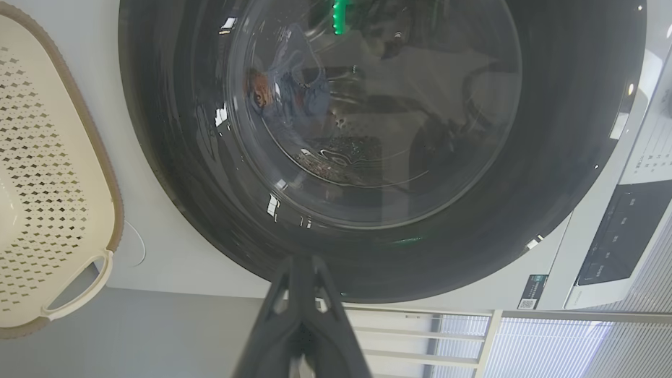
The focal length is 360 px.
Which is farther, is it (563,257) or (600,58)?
(563,257)

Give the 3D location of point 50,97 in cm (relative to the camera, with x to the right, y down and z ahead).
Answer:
(-31.4, -10.1, 36.3)

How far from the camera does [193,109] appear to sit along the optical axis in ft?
1.135

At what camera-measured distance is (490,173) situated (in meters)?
0.369

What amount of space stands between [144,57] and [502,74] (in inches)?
13.08

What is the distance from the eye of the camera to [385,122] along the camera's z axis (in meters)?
0.389

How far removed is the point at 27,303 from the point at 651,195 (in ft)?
2.153

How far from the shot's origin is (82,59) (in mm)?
358

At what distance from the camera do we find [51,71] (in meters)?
0.347

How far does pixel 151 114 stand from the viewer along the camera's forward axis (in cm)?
34.0

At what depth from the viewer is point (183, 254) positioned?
485mm

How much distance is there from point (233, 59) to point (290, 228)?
19.3 cm

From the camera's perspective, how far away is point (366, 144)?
40.2 cm

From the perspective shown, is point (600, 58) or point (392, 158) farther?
point (392, 158)

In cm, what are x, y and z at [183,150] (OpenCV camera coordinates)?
(-15.9, -3.9, 35.6)

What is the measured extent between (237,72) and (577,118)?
324 millimetres

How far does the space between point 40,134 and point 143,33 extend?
20.1 cm

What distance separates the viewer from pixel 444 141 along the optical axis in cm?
37.7

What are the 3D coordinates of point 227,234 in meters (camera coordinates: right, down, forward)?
(-0.126, 0.053, 0.397)

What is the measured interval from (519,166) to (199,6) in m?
0.333
